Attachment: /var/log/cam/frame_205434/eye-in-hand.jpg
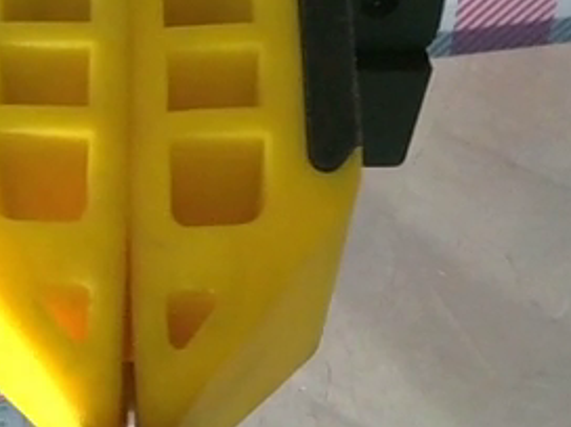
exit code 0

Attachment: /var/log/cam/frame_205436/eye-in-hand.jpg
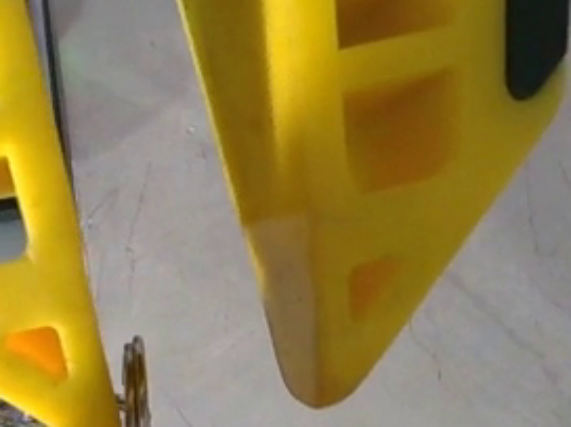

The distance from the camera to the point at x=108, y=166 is 43.6 cm.
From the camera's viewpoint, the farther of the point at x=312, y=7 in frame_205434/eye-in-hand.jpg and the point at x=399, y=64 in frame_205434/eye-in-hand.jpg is the point at x=399, y=64 in frame_205434/eye-in-hand.jpg.
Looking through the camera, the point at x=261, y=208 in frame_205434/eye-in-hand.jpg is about 9.0 cm away.
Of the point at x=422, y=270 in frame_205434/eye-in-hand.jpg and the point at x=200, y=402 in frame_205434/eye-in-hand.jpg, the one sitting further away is the point at x=422, y=270 in frame_205434/eye-in-hand.jpg.
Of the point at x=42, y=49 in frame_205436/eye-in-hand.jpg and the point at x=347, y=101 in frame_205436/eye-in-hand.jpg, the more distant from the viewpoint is the point at x=42, y=49 in frame_205436/eye-in-hand.jpg.
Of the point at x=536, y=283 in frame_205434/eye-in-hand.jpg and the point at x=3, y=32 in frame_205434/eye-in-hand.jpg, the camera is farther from the point at x=536, y=283 in frame_205434/eye-in-hand.jpg.
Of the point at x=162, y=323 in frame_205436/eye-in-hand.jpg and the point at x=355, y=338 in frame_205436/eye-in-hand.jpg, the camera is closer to the point at x=355, y=338 in frame_205436/eye-in-hand.jpg.
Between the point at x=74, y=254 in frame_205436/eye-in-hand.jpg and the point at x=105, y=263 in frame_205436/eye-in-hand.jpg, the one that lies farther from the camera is the point at x=105, y=263 in frame_205436/eye-in-hand.jpg.
